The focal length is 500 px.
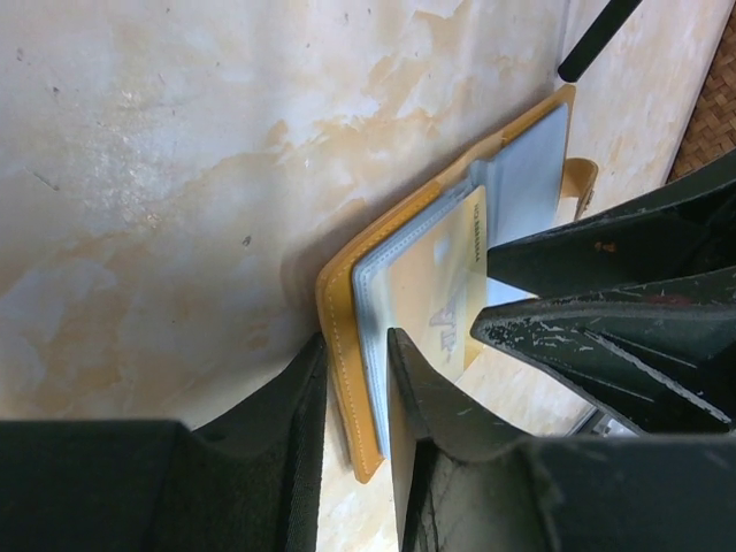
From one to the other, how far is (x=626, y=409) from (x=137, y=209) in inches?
6.33

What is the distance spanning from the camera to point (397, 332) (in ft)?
0.465

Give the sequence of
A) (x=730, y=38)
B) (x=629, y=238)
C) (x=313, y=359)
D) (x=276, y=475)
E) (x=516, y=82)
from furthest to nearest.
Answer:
(x=730, y=38)
(x=516, y=82)
(x=629, y=238)
(x=313, y=359)
(x=276, y=475)

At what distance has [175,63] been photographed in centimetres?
9.2

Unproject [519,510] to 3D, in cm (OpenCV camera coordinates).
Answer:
(1.3, 2.0, 4.2)

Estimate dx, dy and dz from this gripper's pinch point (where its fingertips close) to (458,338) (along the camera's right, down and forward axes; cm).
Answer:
(3.8, 0.6, 4.9)

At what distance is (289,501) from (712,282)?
12.3 centimetres

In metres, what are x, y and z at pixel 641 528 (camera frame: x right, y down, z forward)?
(0.017, 0.015, 0.030)

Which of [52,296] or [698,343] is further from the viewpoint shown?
[698,343]

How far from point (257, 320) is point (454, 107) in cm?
9.6

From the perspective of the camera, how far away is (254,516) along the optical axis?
6.0 cm

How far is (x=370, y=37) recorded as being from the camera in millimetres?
127

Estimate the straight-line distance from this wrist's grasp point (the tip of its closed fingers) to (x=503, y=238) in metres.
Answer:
0.089

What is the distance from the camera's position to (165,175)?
98 mm

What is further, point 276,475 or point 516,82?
point 516,82

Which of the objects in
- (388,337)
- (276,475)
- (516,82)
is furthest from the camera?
(516,82)

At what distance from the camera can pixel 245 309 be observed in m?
0.125

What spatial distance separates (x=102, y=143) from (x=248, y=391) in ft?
0.247

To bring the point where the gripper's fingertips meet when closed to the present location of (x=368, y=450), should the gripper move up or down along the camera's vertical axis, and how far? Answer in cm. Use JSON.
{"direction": "down", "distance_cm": 4.2}

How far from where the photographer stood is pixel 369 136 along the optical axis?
5.49 inches

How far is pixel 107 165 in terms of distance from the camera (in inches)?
3.50

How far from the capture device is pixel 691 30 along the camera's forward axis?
36.1cm

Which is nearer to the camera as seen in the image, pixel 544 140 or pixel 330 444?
pixel 330 444

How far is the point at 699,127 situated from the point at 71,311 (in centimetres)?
52.1

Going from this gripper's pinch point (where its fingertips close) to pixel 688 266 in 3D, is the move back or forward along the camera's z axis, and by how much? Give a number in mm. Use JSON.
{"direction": "forward", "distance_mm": 21}

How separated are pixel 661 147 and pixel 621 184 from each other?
0.091 meters

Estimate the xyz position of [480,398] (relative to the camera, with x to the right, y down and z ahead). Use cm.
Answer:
(6.2, 6.9, 27.9)
